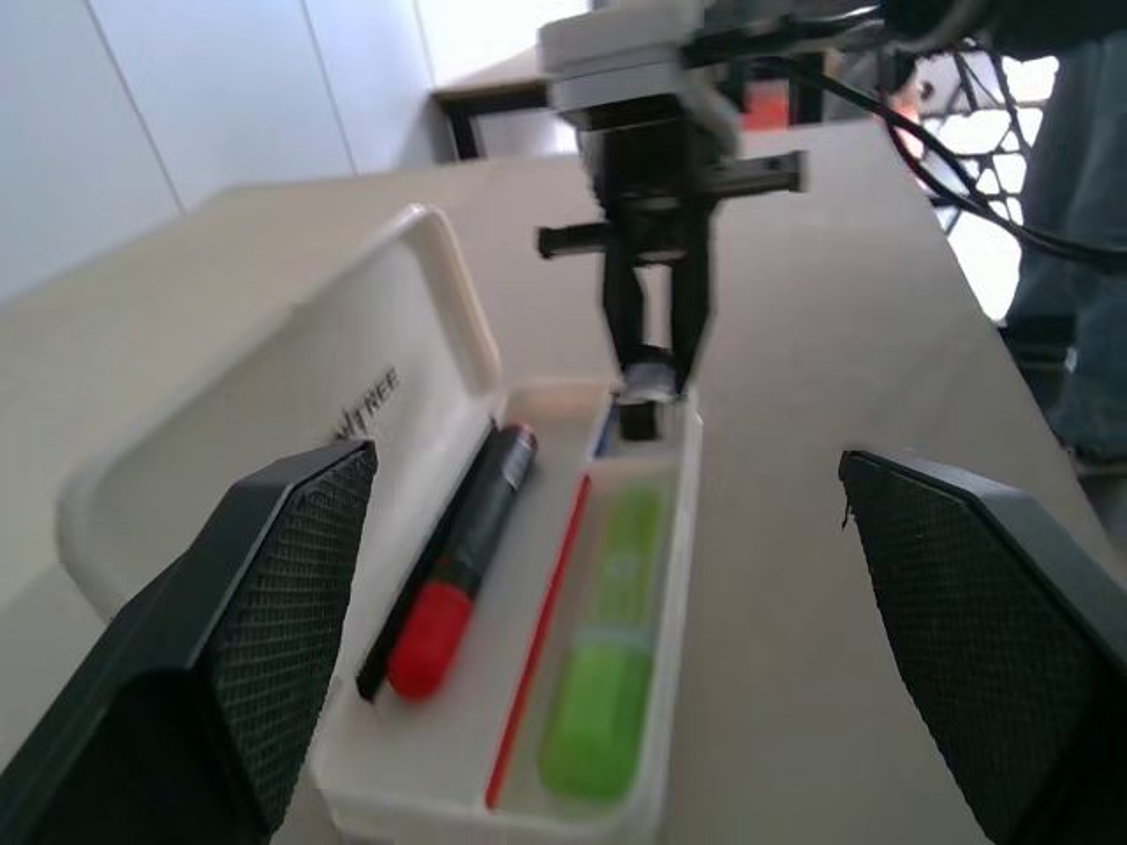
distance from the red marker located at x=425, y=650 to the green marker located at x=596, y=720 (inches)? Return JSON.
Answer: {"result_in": 2.1}
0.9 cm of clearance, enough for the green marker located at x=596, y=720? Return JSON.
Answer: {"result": false}
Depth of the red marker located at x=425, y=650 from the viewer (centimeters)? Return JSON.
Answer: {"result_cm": 19.4}
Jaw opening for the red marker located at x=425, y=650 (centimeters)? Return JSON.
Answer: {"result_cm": 1.5}
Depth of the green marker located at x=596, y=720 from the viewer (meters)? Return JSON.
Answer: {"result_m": 0.169}
